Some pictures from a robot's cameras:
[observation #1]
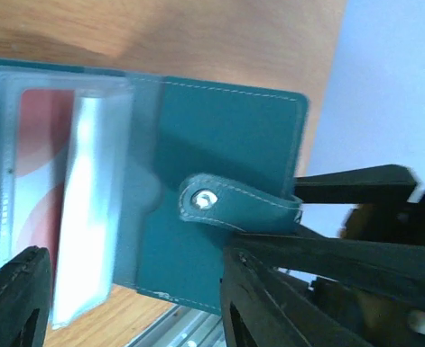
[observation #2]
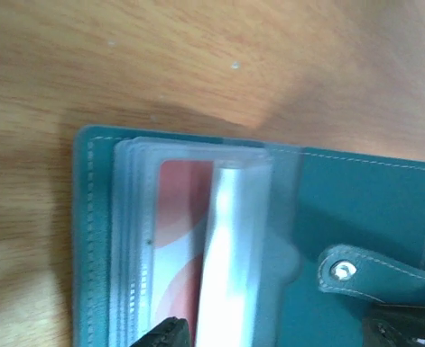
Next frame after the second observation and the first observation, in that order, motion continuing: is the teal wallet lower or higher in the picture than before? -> higher
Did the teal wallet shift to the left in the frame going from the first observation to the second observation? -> no
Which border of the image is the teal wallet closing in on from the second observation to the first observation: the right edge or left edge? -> left edge
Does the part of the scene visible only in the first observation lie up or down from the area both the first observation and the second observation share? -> down
